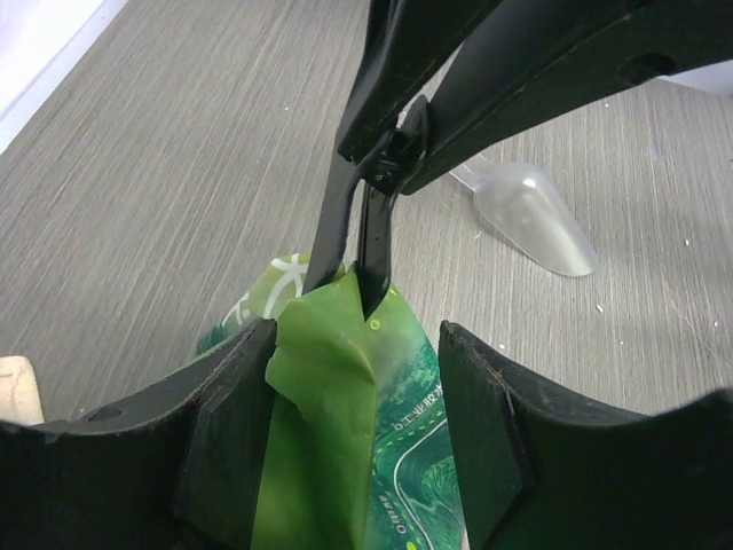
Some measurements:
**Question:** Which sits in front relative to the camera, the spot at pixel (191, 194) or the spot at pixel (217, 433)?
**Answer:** the spot at pixel (217, 433)

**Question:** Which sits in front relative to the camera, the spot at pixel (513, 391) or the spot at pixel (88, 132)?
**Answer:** the spot at pixel (513, 391)

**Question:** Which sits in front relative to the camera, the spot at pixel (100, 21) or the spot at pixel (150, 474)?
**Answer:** the spot at pixel (150, 474)

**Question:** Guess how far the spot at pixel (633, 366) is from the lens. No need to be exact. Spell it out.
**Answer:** thirty-four centimetres

